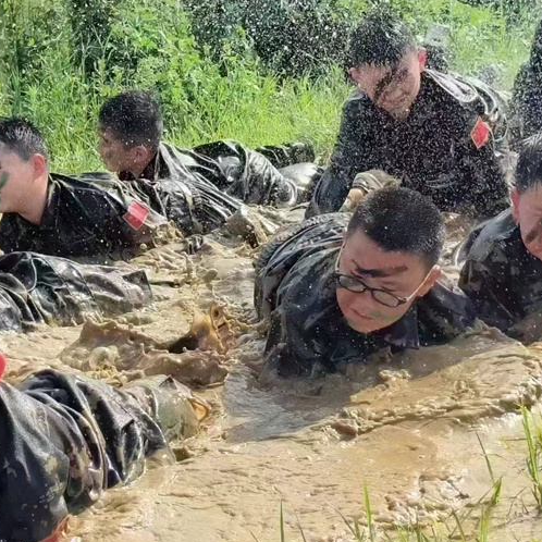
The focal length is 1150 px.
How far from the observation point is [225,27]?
9.67m

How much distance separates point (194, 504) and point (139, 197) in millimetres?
2925

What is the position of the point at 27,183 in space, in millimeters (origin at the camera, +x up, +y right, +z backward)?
(412, -1144, -5356)

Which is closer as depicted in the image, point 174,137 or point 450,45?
point 174,137

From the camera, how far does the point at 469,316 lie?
14.3 ft

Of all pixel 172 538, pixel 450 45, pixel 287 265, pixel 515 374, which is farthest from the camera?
pixel 450 45

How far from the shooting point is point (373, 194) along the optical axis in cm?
415

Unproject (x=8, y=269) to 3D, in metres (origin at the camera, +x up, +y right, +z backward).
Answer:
(0.01, -1.15, -4.97)

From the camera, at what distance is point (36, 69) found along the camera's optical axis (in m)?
8.00

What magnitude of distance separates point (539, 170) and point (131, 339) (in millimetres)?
1718

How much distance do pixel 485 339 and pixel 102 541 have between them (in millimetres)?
1782

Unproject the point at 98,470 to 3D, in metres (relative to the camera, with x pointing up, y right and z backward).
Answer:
(-0.57, -0.49, -3.28)

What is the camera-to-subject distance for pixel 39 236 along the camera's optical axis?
556 centimetres

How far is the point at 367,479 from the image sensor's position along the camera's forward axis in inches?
130

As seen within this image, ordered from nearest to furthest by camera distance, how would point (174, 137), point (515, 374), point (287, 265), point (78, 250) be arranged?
point (515, 374)
point (287, 265)
point (78, 250)
point (174, 137)

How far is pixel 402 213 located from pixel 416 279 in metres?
0.23

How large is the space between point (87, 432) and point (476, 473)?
111 centimetres

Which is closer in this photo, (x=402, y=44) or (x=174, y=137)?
(x=402, y=44)

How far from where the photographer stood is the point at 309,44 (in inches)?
388

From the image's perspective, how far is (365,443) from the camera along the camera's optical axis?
3601 millimetres

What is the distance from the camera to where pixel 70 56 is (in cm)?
834

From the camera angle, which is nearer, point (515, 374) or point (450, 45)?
point (515, 374)

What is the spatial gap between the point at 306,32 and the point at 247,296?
4997 millimetres
